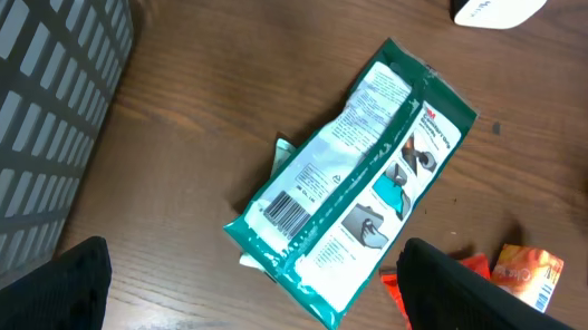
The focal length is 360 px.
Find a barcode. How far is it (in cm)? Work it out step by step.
Position in the image: (285, 212)
Opposite edges: (272, 201), (299, 228)
Apparent size = √((299 − 272)² + (228 − 201)²) = 38 px
Actual size ≈ 3.5 cm
Distance from the camera = focal length × actual size ÷ apparent size = 360 × 3.5 ÷ 38 = 33.2 cm
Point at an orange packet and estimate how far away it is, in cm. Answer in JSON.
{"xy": [528, 269], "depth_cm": 35.0}
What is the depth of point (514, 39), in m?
0.46
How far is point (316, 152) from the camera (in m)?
0.35
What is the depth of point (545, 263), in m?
0.35
